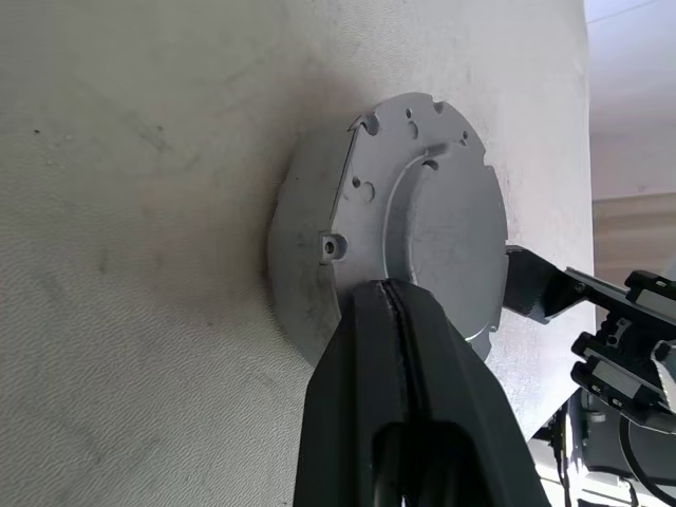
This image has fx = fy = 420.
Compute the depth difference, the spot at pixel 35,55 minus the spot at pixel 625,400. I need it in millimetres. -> -106 millimeters
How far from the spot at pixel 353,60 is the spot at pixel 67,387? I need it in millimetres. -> 131 millimeters
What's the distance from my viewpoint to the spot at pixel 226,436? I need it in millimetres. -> 106 millimeters
